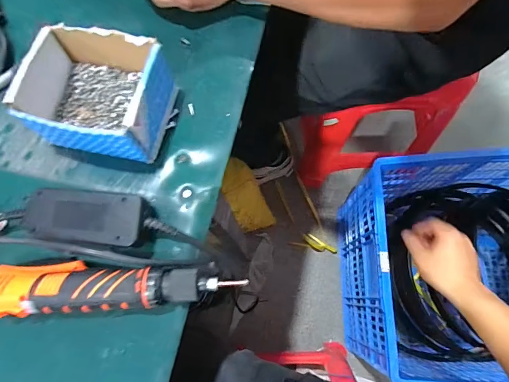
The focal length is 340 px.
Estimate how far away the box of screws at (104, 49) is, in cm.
36.8
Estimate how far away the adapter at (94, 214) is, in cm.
35.2
